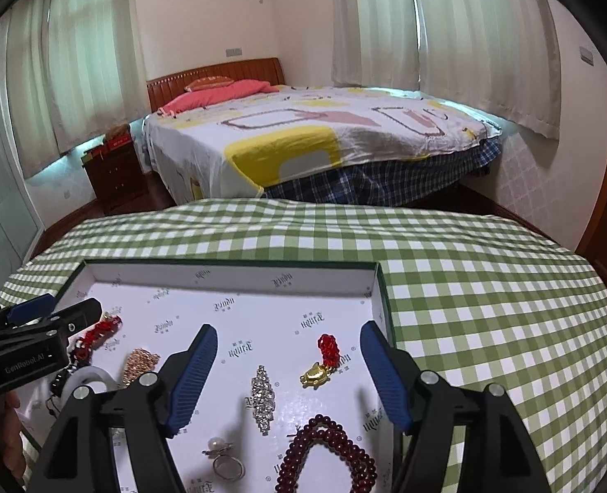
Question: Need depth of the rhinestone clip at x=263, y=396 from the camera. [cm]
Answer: 14.0 centimeters

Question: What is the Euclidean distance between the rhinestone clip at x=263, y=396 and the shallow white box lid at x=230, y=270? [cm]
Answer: 10.7 centimeters

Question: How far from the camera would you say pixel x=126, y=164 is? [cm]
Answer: 154.9 centimeters

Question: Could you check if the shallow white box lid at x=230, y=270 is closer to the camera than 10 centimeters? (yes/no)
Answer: no

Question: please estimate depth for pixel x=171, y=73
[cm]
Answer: 167.6 centimeters

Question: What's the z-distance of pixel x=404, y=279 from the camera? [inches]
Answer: 8.6 inches

